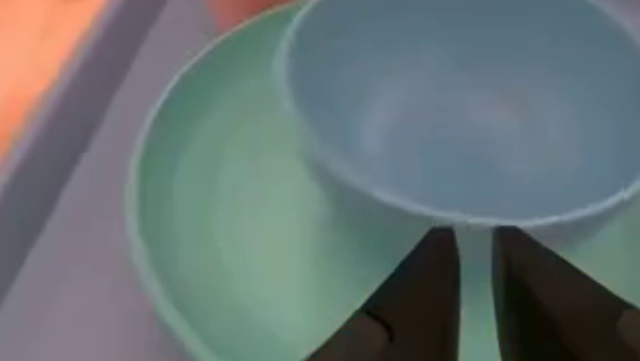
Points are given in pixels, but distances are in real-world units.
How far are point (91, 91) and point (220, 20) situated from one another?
0.275 ft

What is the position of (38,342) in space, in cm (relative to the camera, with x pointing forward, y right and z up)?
(26.2, -10.5, -6.1)

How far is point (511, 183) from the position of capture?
0.898ft

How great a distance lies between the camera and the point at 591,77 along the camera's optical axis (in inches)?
10.34

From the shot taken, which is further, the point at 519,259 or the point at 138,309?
the point at 138,309

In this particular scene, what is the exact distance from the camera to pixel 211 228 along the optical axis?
282mm

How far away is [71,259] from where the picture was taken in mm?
286

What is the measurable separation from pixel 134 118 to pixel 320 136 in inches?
4.94

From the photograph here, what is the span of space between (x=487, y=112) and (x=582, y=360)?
0.238 m

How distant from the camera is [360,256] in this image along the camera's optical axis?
27.7cm

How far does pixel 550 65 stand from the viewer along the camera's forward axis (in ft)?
0.906

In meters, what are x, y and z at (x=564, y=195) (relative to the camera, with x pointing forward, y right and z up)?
(0.257, 0.103, -0.006)

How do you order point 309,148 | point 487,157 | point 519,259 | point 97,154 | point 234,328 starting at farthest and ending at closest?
point 97,154, point 487,157, point 234,328, point 309,148, point 519,259

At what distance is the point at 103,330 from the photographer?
264mm

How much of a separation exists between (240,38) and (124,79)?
2.90 inches

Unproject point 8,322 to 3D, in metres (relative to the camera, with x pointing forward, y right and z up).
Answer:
(0.268, -0.119, -0.054)

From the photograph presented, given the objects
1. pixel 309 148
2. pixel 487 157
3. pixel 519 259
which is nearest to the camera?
pixel 519 259

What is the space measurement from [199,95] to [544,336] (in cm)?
25.4

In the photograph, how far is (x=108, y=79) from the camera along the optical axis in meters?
0.347

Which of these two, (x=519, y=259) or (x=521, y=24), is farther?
(x=521, y=24)

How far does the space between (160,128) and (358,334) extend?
0.762 feet

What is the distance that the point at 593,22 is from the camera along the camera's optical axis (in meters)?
0.258
